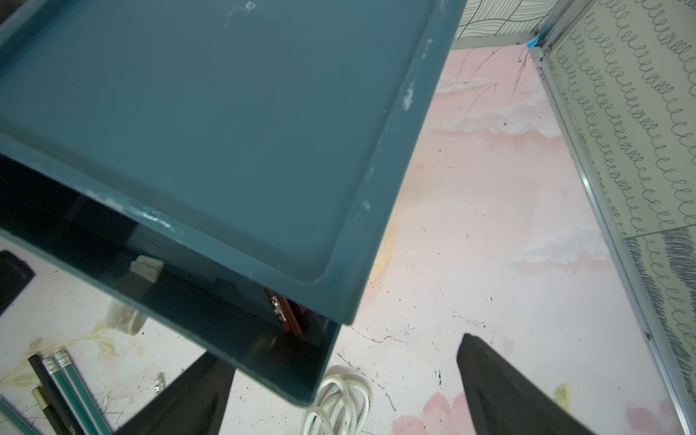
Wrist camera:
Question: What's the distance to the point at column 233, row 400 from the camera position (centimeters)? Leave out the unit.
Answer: 26.1

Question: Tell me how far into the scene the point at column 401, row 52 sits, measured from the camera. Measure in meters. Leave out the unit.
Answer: 0.107

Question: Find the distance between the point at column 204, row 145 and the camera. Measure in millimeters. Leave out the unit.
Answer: 94

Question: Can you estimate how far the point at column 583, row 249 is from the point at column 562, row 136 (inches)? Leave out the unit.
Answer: 6.2

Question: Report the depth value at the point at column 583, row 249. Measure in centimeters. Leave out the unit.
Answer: 31.2

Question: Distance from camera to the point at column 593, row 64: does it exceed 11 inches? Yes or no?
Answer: Yes

